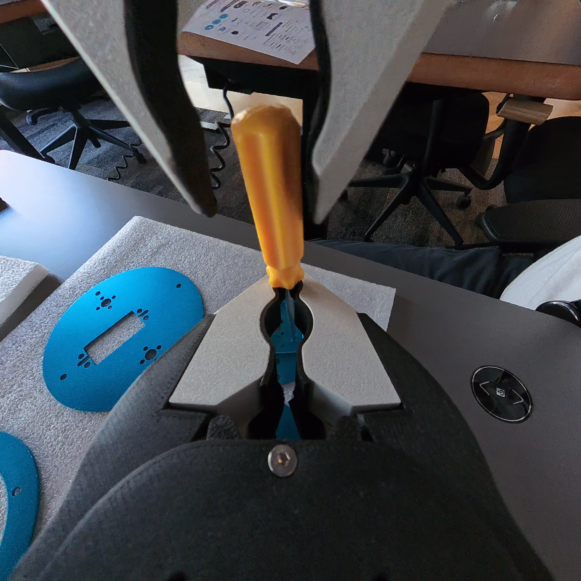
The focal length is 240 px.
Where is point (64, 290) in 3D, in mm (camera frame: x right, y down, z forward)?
(-202, 0, 218)

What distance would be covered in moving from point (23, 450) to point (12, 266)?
0.17m

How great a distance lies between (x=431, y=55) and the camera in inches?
12.57

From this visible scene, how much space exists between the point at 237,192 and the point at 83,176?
117.7cm

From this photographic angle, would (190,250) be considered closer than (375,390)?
No

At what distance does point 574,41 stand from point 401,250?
33.0 centimetres

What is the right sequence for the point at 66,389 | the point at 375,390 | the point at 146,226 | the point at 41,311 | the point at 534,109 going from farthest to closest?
the point at 534,109
the point at 146,226
the point at 41,311
the point at 66,389
the point at 375,390

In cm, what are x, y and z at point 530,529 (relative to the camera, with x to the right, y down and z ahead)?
(12.3, 12.2, 12.5)

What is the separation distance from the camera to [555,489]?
13.3 cm

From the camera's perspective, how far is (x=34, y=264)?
0.22m

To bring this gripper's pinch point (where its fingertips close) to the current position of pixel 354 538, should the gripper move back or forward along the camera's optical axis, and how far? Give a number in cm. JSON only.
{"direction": "back", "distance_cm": 11.2}

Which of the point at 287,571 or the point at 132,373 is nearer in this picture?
the point at 287,571

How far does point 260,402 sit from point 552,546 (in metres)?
0.17

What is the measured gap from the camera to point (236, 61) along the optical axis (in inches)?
16.94

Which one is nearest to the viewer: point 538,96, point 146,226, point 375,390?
point 375,390

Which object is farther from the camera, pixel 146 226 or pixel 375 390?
pixel 146 226

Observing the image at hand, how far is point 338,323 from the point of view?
0.09 meters

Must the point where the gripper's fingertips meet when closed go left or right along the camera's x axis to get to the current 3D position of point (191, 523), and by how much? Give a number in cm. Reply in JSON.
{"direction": "left", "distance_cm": 1.7}

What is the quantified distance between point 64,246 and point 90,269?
58mm

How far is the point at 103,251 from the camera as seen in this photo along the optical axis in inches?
9.50

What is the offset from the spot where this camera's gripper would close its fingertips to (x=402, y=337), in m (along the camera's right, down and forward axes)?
(0.084, 0.050, 0.030)

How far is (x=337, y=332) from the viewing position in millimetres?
87

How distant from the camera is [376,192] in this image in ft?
4.51

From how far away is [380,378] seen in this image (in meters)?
0.07

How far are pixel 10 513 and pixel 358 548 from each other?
0.21 meters

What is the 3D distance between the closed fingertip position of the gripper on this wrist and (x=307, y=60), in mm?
409

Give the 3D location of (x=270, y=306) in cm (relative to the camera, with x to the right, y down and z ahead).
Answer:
(-0.8, 0.7, 10.1)
